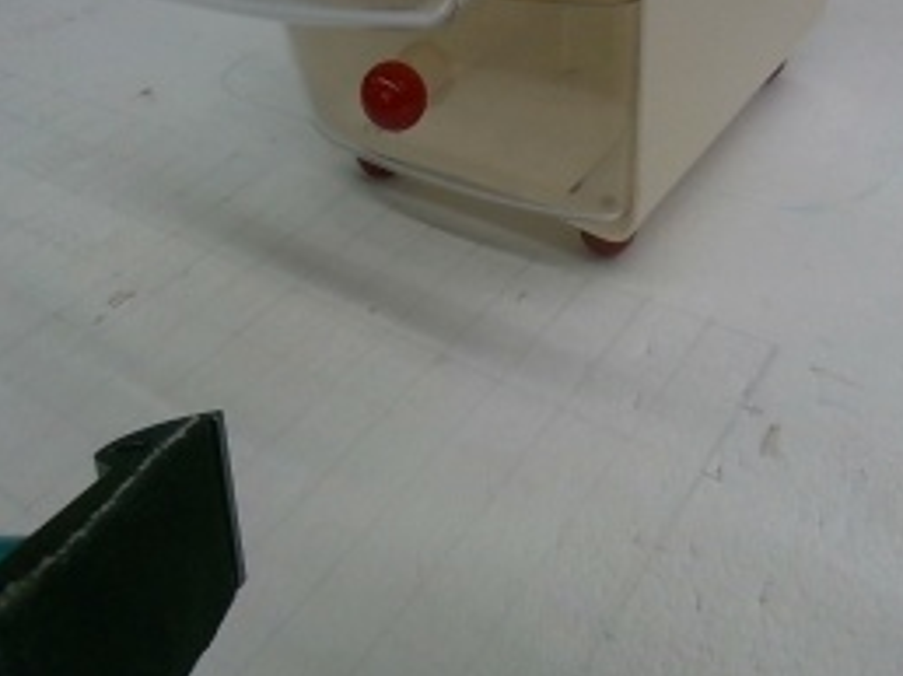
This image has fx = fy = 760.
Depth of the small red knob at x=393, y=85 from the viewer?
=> 19 centimeters
